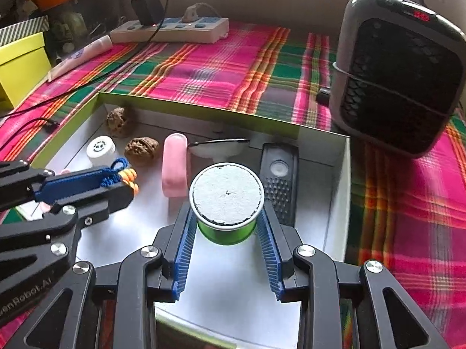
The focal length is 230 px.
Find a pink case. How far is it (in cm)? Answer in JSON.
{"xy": [174, 164], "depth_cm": 15.7}
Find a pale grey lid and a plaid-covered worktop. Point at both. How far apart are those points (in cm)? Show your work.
Pale grey lid: at (226, 202), depth ≈ 10.0 cm
Plaid-covered worktop: at (210, 74), depth ≈ 27.5 cm
Offset in the image plane ≈ 11.7 cm
Depth offset = 27.5 - 10.0 = 17.5 cm
Distance = √(offset in the image plane² + depth offset²) = √(11.7² + 17.5²) = 21.1 cm
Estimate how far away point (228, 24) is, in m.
0.38
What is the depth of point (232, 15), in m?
0.46
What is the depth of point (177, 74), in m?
0.28
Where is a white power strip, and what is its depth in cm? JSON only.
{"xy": [169, 29], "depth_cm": 36.4}
